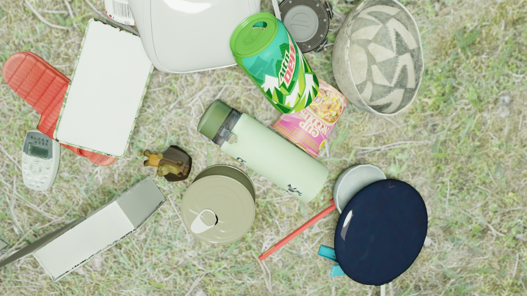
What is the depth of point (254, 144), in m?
0.60
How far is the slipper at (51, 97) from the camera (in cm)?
64.9
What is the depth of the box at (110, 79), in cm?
61.3
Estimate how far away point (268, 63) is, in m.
0.51
